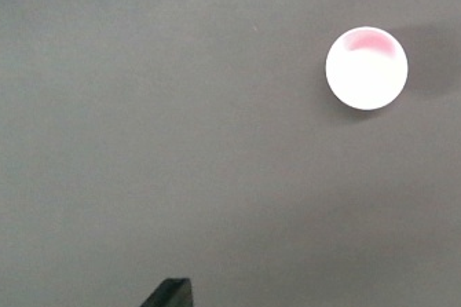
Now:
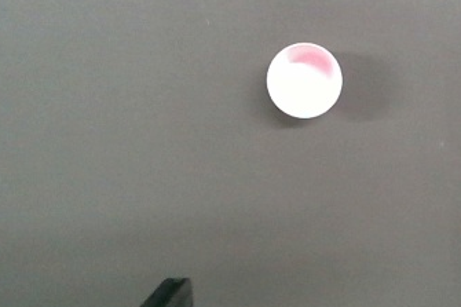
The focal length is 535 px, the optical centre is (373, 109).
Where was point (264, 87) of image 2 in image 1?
[326, 83]
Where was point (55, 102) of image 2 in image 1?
[130, 142]
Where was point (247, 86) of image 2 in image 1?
[308, 85]
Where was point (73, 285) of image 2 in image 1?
out of view
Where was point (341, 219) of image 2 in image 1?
[438, 203]
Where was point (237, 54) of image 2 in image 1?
[292, 54]
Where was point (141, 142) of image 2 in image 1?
[219, 165]
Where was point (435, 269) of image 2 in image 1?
out of view
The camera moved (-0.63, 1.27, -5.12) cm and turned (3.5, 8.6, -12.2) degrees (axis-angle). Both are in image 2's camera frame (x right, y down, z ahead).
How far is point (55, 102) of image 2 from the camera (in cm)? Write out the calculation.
Match in image 1: (130, 142)
Lens distortion: small
With the camera's turn undone = (130, 142) rotated by (-3.5, -8.6, 12.2) degrees = (20, 113)
Disparity in x = 20 - 55 = -35 px
Pixels from centre = 20 - 373 = -353 px
Depth = (focal length * move right - pixels from centre * move ahead) / disparity = (535 * (-0.63) - (-353) * (-5.12)) / (-35) = (-337.05 - 1807.36) / (-35) = -2144.41 / (-35) = 61.3 cm
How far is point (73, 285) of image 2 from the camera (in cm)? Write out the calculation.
Match in image 1: out of view, so can't triangulate
Estimated depth ~ 64.7 cm
